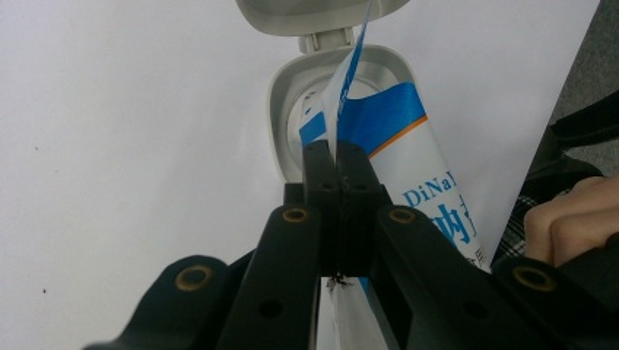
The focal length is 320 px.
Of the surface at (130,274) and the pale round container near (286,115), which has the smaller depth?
the pale round container near (286,115)
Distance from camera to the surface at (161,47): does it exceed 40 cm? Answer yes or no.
no
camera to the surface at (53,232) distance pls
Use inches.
9.8 in
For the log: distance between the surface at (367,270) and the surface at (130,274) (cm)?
23.2 cm
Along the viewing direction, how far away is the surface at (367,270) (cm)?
9.0 cm
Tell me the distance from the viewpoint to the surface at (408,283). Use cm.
6.2 cm
